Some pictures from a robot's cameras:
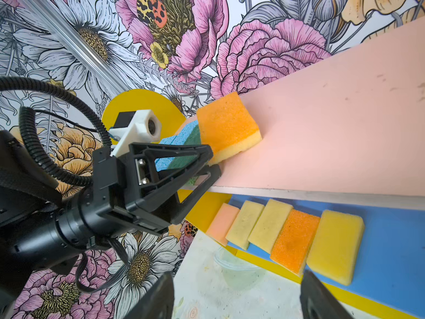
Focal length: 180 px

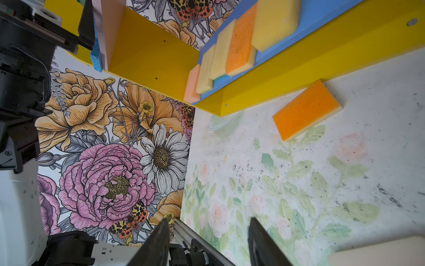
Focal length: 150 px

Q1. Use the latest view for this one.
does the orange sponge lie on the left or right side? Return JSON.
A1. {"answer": "right"}

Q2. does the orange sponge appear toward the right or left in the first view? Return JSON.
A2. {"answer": "right"}

